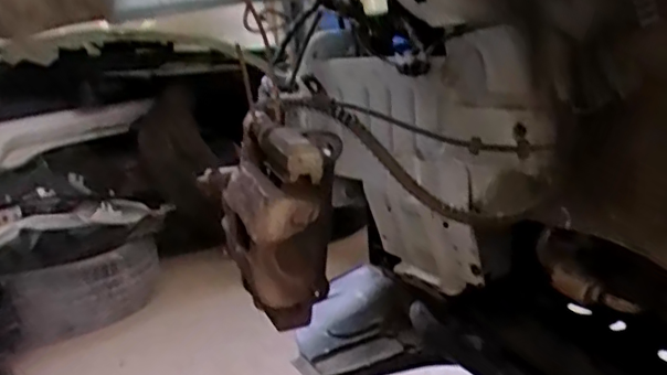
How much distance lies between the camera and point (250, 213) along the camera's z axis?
52.1cm

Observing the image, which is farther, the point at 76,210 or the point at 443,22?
the point at 76,210

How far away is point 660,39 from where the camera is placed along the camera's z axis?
46.7 cm

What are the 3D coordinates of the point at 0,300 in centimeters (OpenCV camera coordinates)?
(-78.6, 26.7, 151.7)

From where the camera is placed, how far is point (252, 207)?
1.704 ft

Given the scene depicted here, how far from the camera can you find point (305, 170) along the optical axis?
1.641 feet

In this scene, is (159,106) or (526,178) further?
(159,106)

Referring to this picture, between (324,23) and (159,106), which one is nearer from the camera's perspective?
(324,23)

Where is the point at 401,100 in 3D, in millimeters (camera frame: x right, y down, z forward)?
(82, -105, 778)

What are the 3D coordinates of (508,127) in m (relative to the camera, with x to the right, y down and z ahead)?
(0.172, -0.059, 0.633)

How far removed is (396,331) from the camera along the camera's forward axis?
2.893ft

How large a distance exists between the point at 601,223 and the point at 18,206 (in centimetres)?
175.4

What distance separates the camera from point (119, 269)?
1.874m

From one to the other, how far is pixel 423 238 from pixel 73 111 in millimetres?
1632

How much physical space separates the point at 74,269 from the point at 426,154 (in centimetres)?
128.1

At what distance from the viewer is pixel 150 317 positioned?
187.7cm

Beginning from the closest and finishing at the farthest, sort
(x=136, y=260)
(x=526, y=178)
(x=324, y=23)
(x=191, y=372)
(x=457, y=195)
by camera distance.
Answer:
(x=526, y=178) → (x=457, y=195) → (x=324, y=23) → (x=191, y=372) → (x=136, y=260)

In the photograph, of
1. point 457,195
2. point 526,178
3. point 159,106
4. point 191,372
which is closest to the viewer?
point 526,178

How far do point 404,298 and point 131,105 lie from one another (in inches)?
66.98

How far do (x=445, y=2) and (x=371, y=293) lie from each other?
52.2 cm

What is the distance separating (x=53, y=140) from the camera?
7.273ft

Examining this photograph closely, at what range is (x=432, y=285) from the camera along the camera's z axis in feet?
2.594

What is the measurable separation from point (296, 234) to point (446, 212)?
0.129 meters
